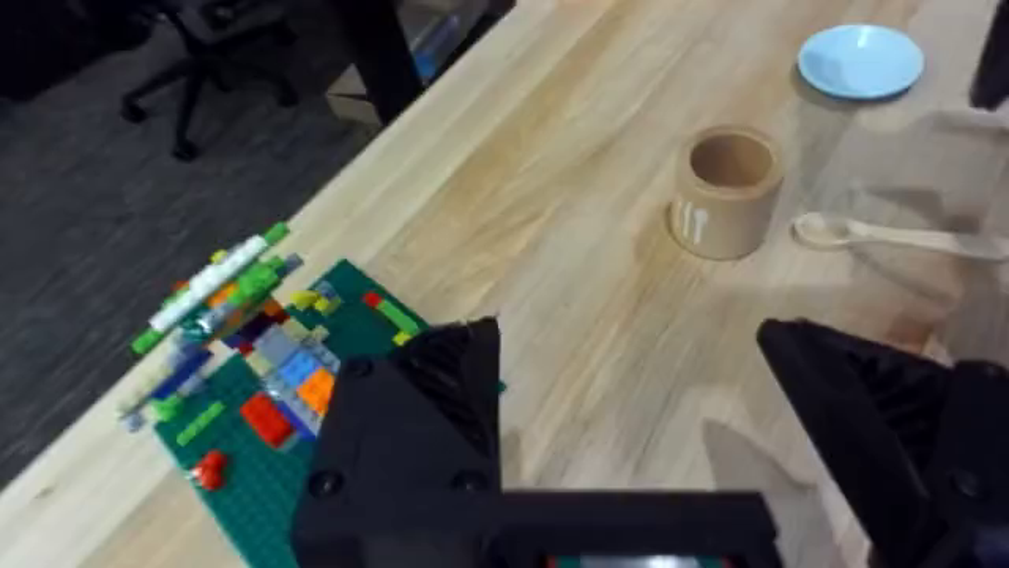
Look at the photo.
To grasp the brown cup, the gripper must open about 53 millimeters.
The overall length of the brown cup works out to 79 millimeters.
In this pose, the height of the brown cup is 58 millimeters.
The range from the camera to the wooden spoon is 350 millimeters.
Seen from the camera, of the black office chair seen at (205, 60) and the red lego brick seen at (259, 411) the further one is the black office chair.
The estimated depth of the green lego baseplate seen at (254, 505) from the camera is 318 millimeters.
